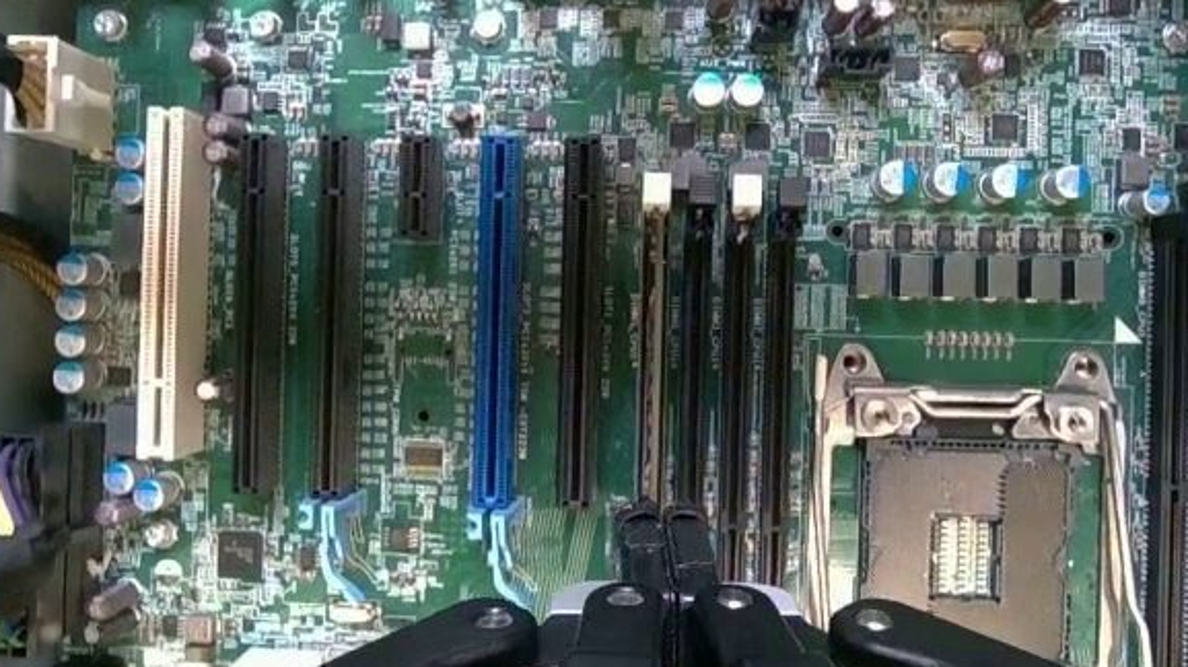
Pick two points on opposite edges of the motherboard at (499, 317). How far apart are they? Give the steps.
Actual span ≈ 27.0 cm
Edge pixels: (68, 340), (1158, 283)
Apparent span = √((1158 − 68)² + (340 − 283)²) = 1091 px
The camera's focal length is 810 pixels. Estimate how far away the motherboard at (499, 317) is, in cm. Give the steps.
Distance = focal length × actual span / apparent span = 810 × 27.0 / 1091 = 20.0 cm
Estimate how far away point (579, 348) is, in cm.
19.3
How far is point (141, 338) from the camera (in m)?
0.210
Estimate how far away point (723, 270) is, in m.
0.200
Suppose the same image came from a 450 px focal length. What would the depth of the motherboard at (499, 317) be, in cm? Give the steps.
Distance = focal length × actual span / apparent span = 450 × 27.0 / 1091 = 11.1 cm
